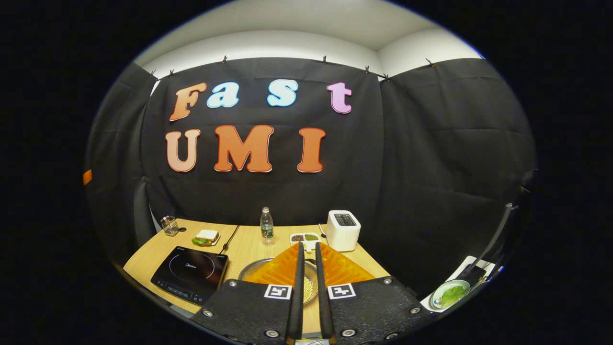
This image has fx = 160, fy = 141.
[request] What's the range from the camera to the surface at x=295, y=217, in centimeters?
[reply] 92.1 cm
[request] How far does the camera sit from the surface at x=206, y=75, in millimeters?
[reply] 643 mm
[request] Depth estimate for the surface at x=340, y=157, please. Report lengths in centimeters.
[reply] 91.5 cm
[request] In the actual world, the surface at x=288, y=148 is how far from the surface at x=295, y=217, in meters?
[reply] 0.473 m
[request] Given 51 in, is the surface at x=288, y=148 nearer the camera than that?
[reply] yes
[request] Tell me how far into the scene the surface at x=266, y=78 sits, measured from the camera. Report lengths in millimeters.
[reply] 742 mm
